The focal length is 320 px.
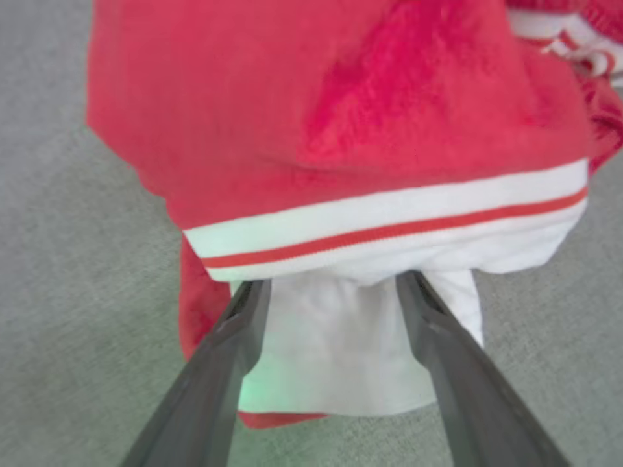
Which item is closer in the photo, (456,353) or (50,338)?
(456,353)

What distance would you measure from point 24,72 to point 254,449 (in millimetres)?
196

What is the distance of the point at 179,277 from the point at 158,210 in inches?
1.13

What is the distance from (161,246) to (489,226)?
11.9cm

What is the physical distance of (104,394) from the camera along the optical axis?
12.9 cm

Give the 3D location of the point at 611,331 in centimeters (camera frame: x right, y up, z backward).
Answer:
(12.6, -4.2, -12.2)

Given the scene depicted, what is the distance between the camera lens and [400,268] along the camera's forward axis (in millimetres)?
92

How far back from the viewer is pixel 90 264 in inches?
5.26

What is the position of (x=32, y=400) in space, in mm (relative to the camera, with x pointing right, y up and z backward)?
(-111, -67, -131)

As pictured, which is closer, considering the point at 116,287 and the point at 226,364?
the point at 226,364

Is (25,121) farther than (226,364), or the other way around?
(25,121)

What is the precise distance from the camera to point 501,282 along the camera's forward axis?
12.3 centimetres

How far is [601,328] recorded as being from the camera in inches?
4.80

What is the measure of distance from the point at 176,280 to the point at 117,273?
24 millimetres

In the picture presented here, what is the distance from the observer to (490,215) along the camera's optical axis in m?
0.08

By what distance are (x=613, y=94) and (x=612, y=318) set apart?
9.3 cm

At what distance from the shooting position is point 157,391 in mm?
128

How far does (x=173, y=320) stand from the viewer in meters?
0.13

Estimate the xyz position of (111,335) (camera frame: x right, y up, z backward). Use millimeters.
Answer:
(-78, -40, -131)

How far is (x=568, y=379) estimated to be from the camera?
12.2 cm

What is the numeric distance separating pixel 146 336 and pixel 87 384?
3.0cm
